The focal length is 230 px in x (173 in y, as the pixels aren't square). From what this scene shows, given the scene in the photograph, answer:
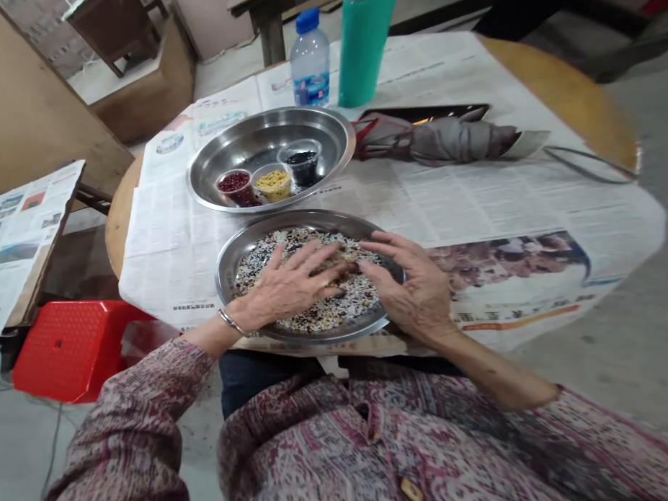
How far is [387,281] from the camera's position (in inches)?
11.89

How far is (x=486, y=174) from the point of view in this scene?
443mm

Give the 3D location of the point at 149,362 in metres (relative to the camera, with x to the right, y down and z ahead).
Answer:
(-0.183, 0.165, 0.193)

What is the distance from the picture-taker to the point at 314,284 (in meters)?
0.326

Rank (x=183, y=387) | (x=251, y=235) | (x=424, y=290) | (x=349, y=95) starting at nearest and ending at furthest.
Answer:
(x=183, y=387) → (x=424, y=290) → (x=251, y=235) → (x=349, y=95)

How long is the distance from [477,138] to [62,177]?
4.047 ft

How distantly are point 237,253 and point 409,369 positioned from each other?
311 mm

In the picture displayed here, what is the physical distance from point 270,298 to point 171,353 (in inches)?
5.80

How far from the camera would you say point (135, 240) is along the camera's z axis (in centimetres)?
39.4

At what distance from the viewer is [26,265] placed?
16.38 inches

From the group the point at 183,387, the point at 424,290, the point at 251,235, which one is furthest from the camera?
the point at 251,235

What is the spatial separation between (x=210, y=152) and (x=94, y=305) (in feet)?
1.853

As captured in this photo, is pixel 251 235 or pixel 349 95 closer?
pixel 251 235

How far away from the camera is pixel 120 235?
15.85 inches

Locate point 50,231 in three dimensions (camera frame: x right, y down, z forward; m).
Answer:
(-0.933, -0.102, 0.482)

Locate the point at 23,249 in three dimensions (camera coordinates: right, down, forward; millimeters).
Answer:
(-1054, -11, 446)

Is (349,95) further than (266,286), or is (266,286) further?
(349,95)

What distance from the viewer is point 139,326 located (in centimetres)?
80.7

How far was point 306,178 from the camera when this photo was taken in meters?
0.424

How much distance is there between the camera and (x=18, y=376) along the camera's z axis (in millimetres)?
284

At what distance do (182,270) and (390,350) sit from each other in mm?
342

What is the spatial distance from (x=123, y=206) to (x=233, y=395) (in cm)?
60.3
